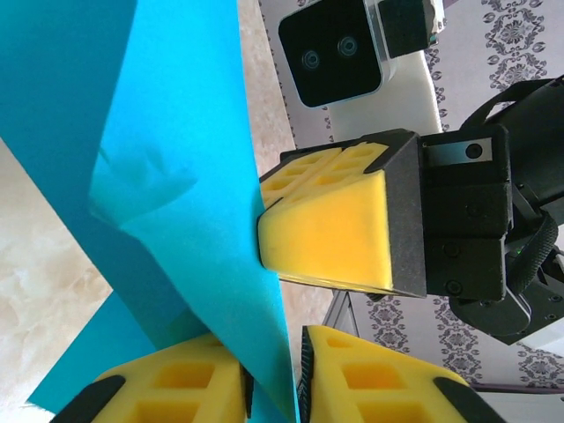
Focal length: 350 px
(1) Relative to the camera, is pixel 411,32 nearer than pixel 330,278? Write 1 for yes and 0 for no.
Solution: 0
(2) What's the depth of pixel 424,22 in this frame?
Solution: 13.6 cm
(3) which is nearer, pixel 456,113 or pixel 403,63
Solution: pixel 403,63
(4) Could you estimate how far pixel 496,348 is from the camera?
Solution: 66.2 cm
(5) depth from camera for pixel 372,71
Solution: 14.7 cm
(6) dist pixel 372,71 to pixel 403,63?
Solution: 1.7 cm
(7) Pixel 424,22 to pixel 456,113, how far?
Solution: 48.4 cm
